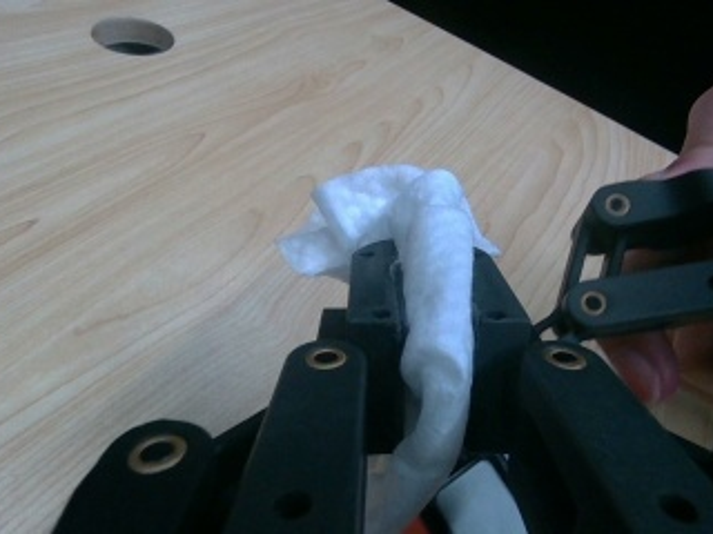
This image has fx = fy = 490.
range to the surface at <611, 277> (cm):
10
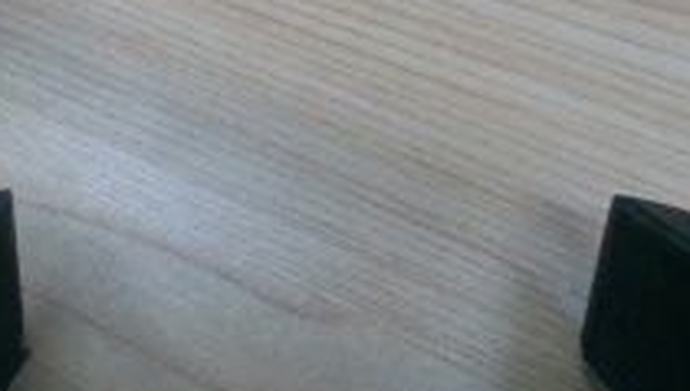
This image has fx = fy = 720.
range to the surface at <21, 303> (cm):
9
